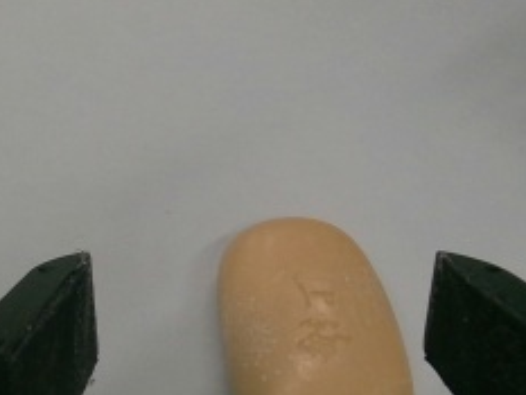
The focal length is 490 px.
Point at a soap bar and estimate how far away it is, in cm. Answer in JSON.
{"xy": [317, 366], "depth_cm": 14.5}
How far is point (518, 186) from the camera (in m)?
0.222
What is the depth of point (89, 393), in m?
0.163
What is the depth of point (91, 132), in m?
0.231
